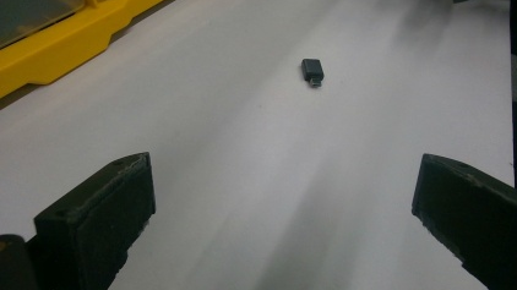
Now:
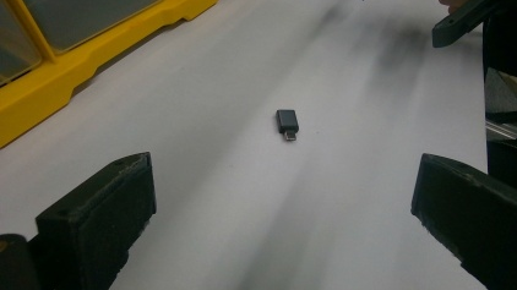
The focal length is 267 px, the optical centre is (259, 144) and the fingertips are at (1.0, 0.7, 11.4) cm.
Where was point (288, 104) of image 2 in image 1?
[314, 53]
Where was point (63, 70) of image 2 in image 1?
[102, 15]
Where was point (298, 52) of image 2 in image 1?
[323, 9]
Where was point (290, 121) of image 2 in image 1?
[316, 69]
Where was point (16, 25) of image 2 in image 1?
out of view
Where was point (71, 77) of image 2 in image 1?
[109, 23]
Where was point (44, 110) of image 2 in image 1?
[85, 52]
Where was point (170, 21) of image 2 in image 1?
out of view
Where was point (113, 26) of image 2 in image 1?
out of view
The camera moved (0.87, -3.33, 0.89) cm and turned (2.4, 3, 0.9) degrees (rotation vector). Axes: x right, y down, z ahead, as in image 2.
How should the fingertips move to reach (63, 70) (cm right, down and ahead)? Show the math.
In image 1: (102, 15)
Lens distortion: small
With the camera's turn undone = (102, 15) rotated by (-2.4, -3, -0.9) degrees = (84, 27)
Parallax in y = 27 - 70 = -43 px
Pixels from centre = 27 - 144 = -117 px
Depth = (focal length × move down - pixels from centre × move ahead) / parallax = (267 × (-3.33) - (-117) × 0.89) / (-43) = (-889.11 - (-104.13)) / (-43) = -784.98 / (-43) = 18.3 cm
Right of the camera ≈ -13.7 cm
Down from the camera ≈ -5.2 cm
From the fingertips = (right, down, depth) - fingertips = (-13.7, -5.2, 18.3) - (1.0, 0.7, 11.4) = (-14.7, -5.9, 6.9) cm
Between the fingers? no
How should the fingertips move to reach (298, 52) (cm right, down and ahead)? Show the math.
In image 1: (323, 9)
Lens distortion: small
With the camera's turn undone = (323, 9) rotated by (-2.4, -3, -0.9) degrees = (305, 23)
Parallax in y = 23 - 52 = -29 px
Pixels from centre = 23 - 144 = -121 px
Depth = (focal length × move down - pixels from centre × move ahead) / parallax = (267 × (-3.33) - (-121) × 0.89) / (-29) = (-889.11 - (-107.69)) / (-29) = -781.42 / (-29) = 26.9 cm
Right of the camera = (x - centre x) × depth / focal length = (298 - 259) × 26.9 / 267 = 3.9 cm
Down from the camera = (y - centre y) × depth / focal length = (52 - 144) × 26.9 / 267 = -9.3 cm
From the fingertips = (right, down, depth) - fingertips = (3.9, -9.3, 26.9) - (1.0, 0.7, 11.4) = (2.9, -10.0, 15.5) cm
Between the fingers? no
